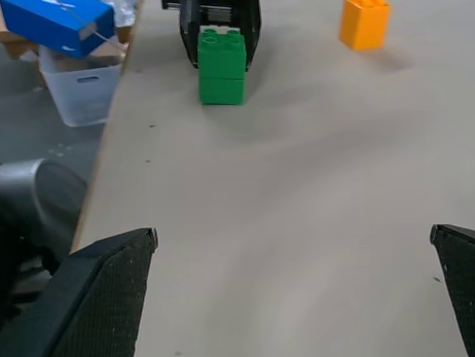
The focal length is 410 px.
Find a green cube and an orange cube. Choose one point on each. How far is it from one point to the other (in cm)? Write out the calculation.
Green cube: pixel (220, 52), depth ≈ 26.5 cm
Orange cube: pixel (364, 18), depth ≈ 35.2 cm
Difference across the image ≈ 13.1 cm
Depth difference = 35.2 − 26.5 = 8.7 cm
Total distance = √(difference across the image² + depth difference²) = √(13.1² + 8.7²) = 15.7 cm
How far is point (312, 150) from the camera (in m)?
0.266
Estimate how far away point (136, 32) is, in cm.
37.5
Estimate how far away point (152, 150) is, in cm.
25.8
